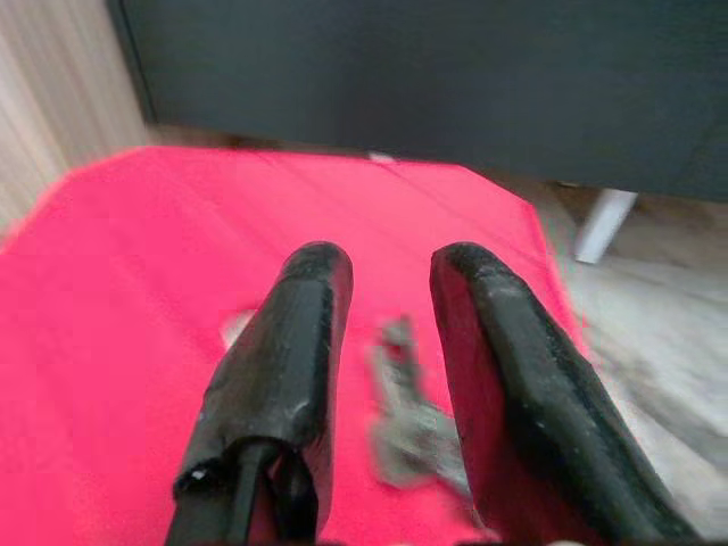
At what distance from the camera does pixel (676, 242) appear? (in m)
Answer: 0.911 meters from the camera.
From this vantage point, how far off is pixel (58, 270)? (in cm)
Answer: 20.0 centimeters from the camera.
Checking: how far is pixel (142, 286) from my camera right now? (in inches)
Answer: Close to 7.7 inches.
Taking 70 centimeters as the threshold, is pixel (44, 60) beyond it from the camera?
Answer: nope
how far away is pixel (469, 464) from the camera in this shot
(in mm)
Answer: The depth is 72 millimeters.
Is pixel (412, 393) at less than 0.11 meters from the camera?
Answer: nope
